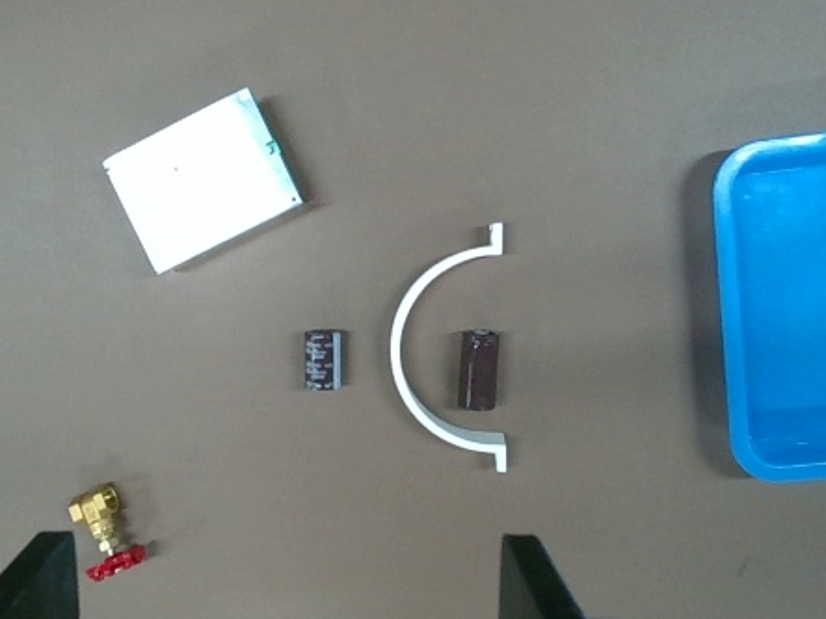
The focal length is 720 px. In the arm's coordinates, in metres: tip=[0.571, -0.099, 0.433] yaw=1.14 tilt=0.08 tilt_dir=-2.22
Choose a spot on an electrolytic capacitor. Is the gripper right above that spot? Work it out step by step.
Electrolytic capacitor: at (479, 344)
Going straight down, the gripper lands at: (365, 338)
Error right in the picture ≈ 0.090 m
Error up in the picture ≈ -0.003 m
Picture right, in the arm's axes = (cos(yaw), sin(yaw)) = (cos(1.14), sin(1.14)) = (0.418, 0.909)
Picture up, in the arm's axes = (-sin(yaw), cos(yaw)) = (-0.909, 0.418)
Move = error right · picture right + error up · picture up = 0.090 · (0.418, 0.909) + (-0.003) · (-0.909, 0.418) = (0.040, 0.081) m
Target = tip + move = (0.571, -0.099) + (0.040, 0.081) = (0.611, -0.018) m
Distance to move = √(0.040² + 0.081²) = 0.090 m
Lined up (within 0.02 m)? 0.090 ≥ 0.02, so no
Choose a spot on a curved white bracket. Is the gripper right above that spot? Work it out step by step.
Curved white bracket: at (479, 441)
Going straight down, the gripper lands at: (365, 338)
Error right in the picture ≈ 0.091 m
Error up in the picture ≈ -0.081 m
Picture right, in the arm's axes = (cos(yaw), sin(yaw)) = (cos(1.14), sin(1.14)) = (0.418, 0.909)
Picture up, in the arm's axes = (-sin(yaw), cos(yaw)) = (-0.909, 0.418)
Move = error right · picture right + error up · picture up = 0.091 · (0.418, 0.909) + (-0.081) · (-0.909, 0.418) = (0.112, 0.049) m
Target = tip + move = (0.571, -0.099) + (0.112, 0.049) = (0.683, -0.050) m
Distance to move = √(0.112² + 0.049²) = 0.122 m
Lined up (within 0.02 m)? 0.122 ≥ 0.02, so no
